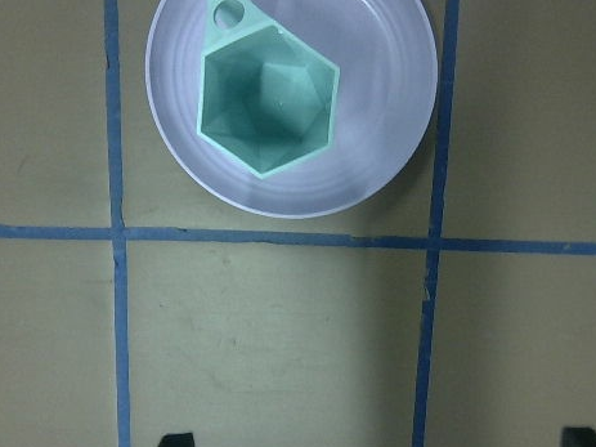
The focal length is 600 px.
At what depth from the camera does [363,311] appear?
1.522ft

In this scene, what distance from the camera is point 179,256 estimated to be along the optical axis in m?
0.462

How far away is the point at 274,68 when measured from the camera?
0.427m

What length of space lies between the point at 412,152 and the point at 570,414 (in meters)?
0.254

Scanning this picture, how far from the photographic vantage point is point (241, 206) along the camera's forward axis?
0.426m

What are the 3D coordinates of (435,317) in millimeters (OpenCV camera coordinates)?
(108, 74, 462)

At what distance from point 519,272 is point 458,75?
6.16 inches

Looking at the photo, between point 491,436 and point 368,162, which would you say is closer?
point 368,162

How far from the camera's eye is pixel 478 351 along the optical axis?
46.5 centimetres

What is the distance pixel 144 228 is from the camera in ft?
1.507

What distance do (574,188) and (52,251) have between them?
15.70 inches

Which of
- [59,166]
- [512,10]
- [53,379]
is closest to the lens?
[512,10]

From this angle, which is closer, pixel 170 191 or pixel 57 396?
pixel 170 191

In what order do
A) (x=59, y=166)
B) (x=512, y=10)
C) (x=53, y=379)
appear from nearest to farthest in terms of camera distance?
(x=512, y=10) → (x=59, y=166) → (x=53, y=379)

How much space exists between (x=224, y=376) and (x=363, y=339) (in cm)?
11.5

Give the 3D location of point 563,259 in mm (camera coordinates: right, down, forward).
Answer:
(203, 28, 448)

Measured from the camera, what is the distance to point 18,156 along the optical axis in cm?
45.4

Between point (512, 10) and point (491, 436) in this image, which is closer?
point (512, 10)

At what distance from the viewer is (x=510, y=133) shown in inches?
17.03

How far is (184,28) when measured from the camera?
16.51 inches

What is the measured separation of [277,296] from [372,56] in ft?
0.635

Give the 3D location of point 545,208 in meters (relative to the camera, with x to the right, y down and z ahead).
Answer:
(0.186, -0.012, 0.442)

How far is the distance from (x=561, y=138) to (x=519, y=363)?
179 mm
